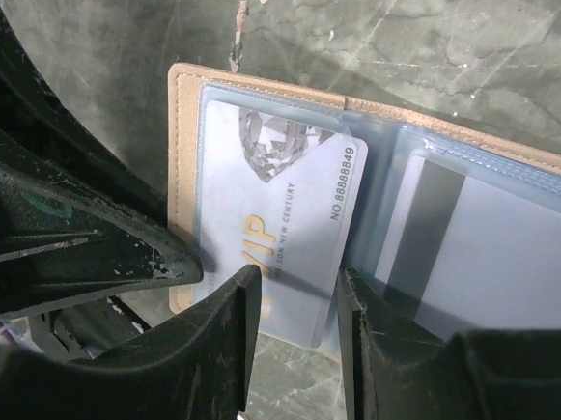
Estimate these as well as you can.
### Lateral offset, tool tip to the white credit card at (280, 167) (inches)? Positive means right.
-0.2

### How much approach distance remains between the fingertips and the white credit card at (280, 167) (inches)?
0.7

